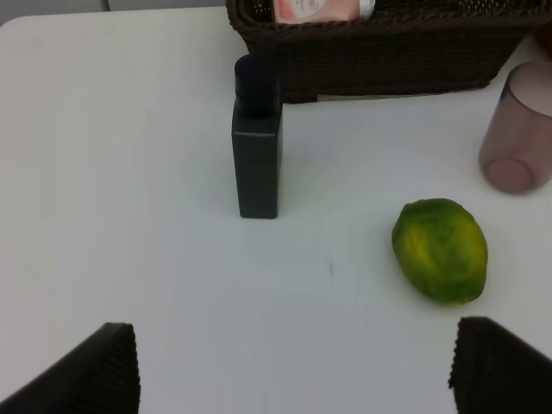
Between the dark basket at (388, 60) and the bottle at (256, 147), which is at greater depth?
The dark basket.
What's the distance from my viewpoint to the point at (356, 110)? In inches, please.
21.4 in.
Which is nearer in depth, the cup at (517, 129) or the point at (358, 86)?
The cup at (517, 129).
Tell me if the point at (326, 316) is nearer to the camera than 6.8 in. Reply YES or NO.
NO.
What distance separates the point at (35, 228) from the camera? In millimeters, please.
456 mm.
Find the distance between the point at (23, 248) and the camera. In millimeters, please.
443 mm.
